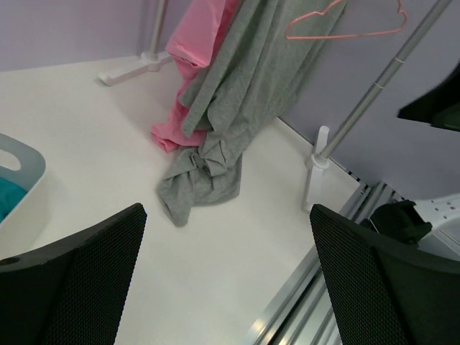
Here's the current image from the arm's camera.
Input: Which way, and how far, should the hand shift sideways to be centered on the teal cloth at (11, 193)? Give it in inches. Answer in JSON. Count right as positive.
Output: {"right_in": -12.1}
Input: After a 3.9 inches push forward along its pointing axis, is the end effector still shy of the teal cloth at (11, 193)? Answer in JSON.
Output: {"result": true}
